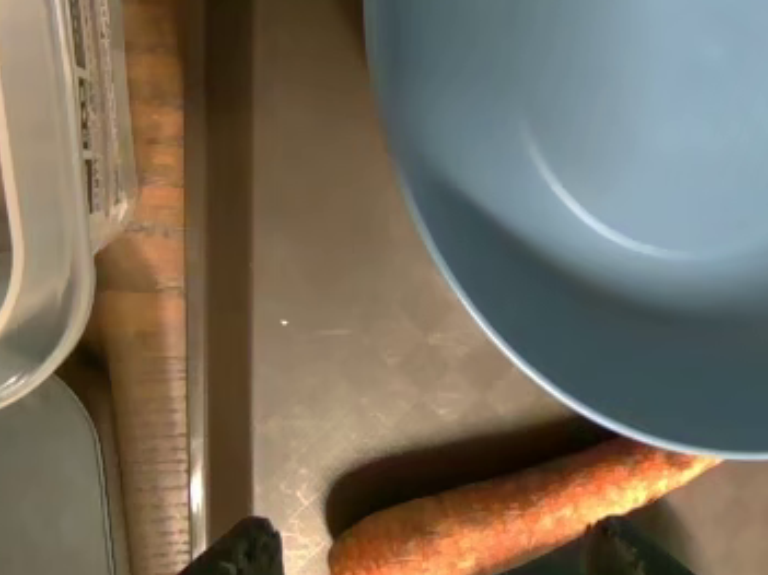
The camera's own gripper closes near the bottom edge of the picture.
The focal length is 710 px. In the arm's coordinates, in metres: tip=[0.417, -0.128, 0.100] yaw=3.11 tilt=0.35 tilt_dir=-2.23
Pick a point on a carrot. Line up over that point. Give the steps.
Carrot: at (445, 541)
Spot straight below the gripper: (344, 360)
Gap right in the image ~ 0.023 m
Gap up in the image ~ -0.043 m
Image right, in the arm's axes = (cos(yaw), sin(yaw)) = (cos(3.11), sin(3.11)) = (-1.000, 0.032)
Image up, in the arm's axes = (-sin(yaw), cos(yaw)) = (-0.032, -1.000)
Move = gap right * image right + gap up * image up = 0.023 * (-1.000, 0.032) + (-0.043) * (-0.032, -1.000) = (-0.022, 0.044) m
New position = tip + move = (0.417, -0.128) + (-0.022, 0.044) = (0.395, -0.084) m
Distance to move = sqrt((-0.022)**2 + 0.044**2) = 0.049 m
Lined up before the move (within 0.02 m)? 0.049 >= 0.02, so no
